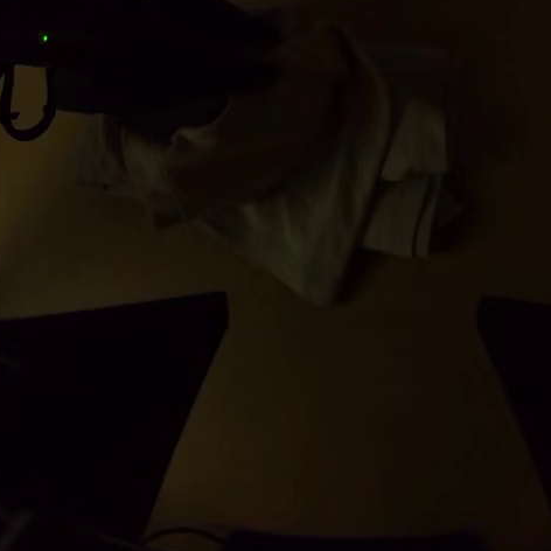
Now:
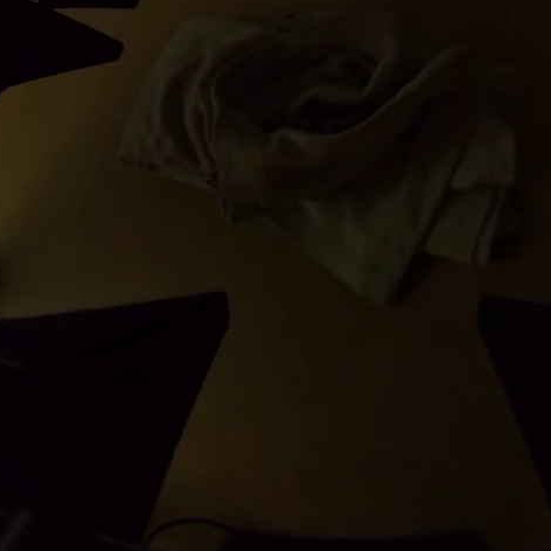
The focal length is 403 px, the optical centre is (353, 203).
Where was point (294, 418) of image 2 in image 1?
[254, 423]
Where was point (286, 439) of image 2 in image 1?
[249, 445]
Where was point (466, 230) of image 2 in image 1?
[403, 223]
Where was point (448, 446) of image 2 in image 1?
[407, 445]
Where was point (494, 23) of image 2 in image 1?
[428, 5]
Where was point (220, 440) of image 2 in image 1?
[189, 449]
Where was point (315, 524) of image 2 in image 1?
[287, 527]
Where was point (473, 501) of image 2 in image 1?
[440, 499]
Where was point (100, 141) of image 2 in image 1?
[59, 165]
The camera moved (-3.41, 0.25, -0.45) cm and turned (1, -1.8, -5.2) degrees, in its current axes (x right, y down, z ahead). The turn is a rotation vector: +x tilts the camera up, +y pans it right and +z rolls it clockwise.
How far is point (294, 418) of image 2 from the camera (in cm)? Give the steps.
Same point in image 1: (254, 423)
Lens distortion: too large to triangulate
Depth by eye ≈ 24.4 cm
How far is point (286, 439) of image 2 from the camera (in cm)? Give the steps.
Same point in image 1: (249, 445)
Lens distortion: too large to triangulate
Depth by eye ≈ 24.0 cm
